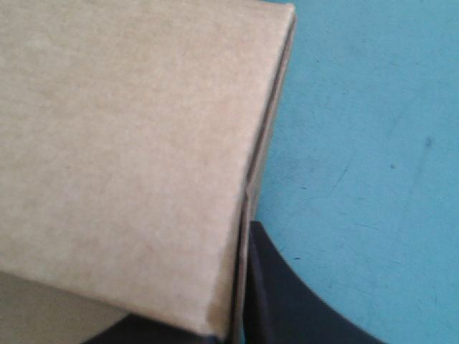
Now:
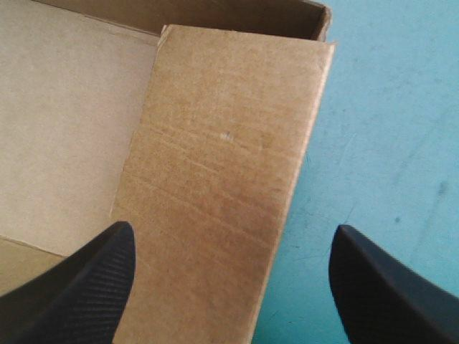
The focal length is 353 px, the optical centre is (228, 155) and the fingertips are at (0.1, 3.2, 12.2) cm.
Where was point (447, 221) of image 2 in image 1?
[436, 168]
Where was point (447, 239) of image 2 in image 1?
[437, 182]
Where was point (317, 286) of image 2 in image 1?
[323, 224]
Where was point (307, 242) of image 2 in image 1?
[313, 184]
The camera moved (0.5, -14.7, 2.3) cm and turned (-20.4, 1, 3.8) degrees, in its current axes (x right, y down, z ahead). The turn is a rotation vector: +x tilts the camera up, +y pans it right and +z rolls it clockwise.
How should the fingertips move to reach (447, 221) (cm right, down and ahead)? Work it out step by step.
Match in image 1: (436, 168)
Lens distortion: small
Without the rotation = (436, 168) rotated by (20.4, -1, -3.8) degrees = (436, 24)
Parallax in y = 24 - 221 = -197 px
Pixels from centre = 24 - 155 = -131 px
Depth = (focal length × move down - pixels from centre × move ahead) / parallax = (353 × (-14.7) - (-131) × 2.3) / (-197) = (-5189.1 - (-301.3)) / (-197) = -4887.8 / (-197) = 24.8 cm
Right of the camera ≈ 15.2 cm
Down from the camera ≈ 4.6 cm
From the fingertips = (right, down, depth) - fingertips = (15.2, 4.6, 24.8) - (0.1, 3.2, 12.2) = (15.1, 1.4, 12.6) cm
Between the fingers? no
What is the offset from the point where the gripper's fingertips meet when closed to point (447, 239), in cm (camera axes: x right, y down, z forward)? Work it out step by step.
Match in image 1: (437, 182)
Lens distortion: small
Without the rotation = (437, 182) rotated by (20.4, -1, -3.8) degrees = (435, 39)
Parallax in y = 39 - 239 = -200 px
Pixels from centre = 39 - 155 = -116 px
Depth = (focal length × move down - pixels from centre × move ahead) / parallax = (353 × (-14.7) - (-116) × 2.3) / (-200) = (-5189.1 - (-266.8)) / (-200) = -4922.3 / (-200) = 24.6 cm
Right of the camera ≈ 15.0 cm
Down from the camera ≈ 5.8 cm
From the fingertips = (right, down, depth) - fingertips = (15.0, 5.8, 24.6) - (0.1, 3.2, 12.2) = (14.9, 2.6, 12.4) cm
Between the fingers? no
